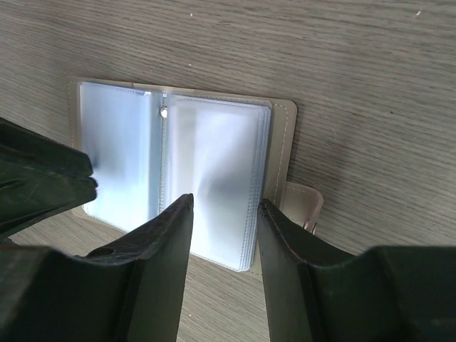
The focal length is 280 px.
gripper has to go right for the card holder at (157,146)?
No.

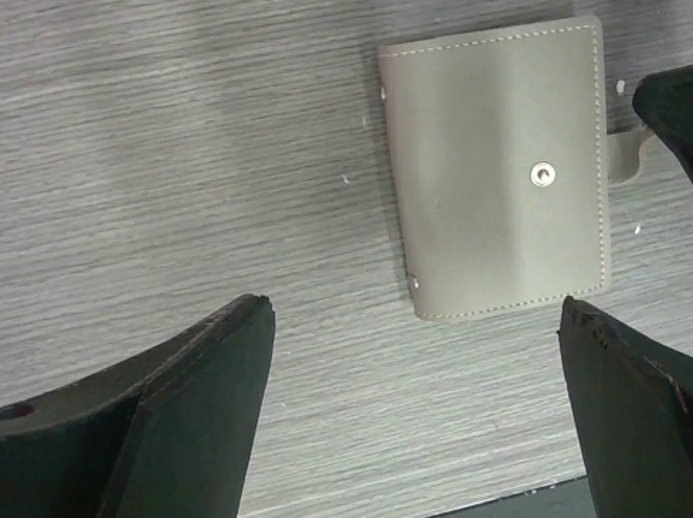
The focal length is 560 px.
gripper has to go right for the taupe card holder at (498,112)?
Yes.

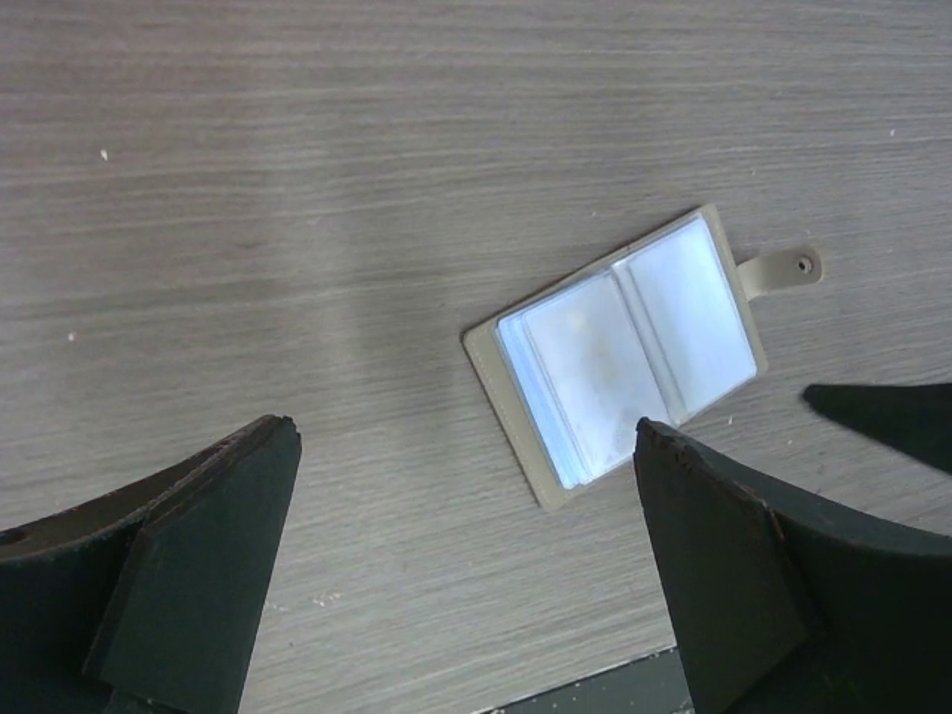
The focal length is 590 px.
gripper has to go right for the card holder at (646,333)?
Yes.

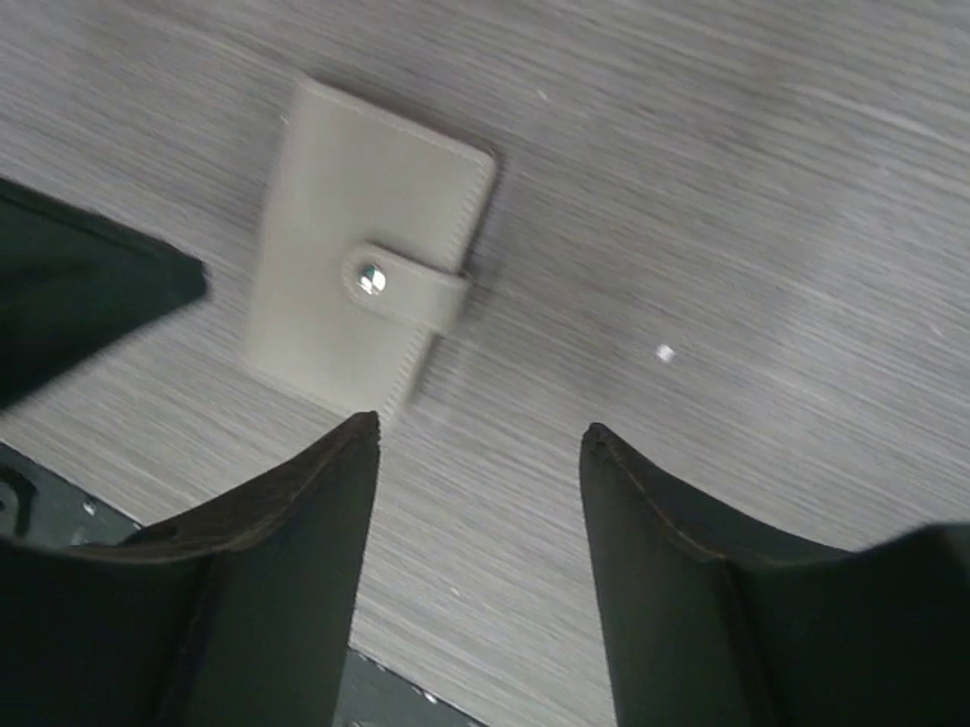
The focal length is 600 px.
gripper has to go right for the card holder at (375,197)?
No.

